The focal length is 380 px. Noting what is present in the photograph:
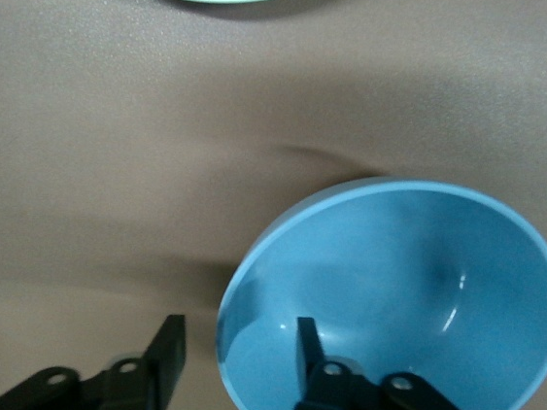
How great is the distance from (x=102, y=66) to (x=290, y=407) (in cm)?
17.6

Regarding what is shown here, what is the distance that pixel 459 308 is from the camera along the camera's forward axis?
7.48 inches

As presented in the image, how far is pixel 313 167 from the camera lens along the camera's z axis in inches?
7.07

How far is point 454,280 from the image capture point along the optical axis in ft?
0.621

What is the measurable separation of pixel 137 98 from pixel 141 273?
8.9 cm

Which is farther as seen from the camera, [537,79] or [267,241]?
[537,79]

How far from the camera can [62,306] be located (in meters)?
0.203

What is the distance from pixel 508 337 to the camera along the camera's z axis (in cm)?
16.7

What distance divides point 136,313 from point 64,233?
0.188 feet

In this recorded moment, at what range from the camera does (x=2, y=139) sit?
171 millimetres

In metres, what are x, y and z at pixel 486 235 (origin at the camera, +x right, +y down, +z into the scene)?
(0.090, 0.013, 0.160)

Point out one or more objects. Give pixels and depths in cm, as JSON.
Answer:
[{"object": "blue bowl", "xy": [417, 291], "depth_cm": 19.6}]

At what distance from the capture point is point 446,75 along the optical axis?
0.547ft

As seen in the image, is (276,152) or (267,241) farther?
(276,152)

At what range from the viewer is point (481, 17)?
15.9 centimetres

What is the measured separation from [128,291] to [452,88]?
7.42 inches

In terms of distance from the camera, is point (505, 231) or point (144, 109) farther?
point (144, 109)

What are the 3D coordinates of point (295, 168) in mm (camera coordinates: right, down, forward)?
(10, -17, 180)
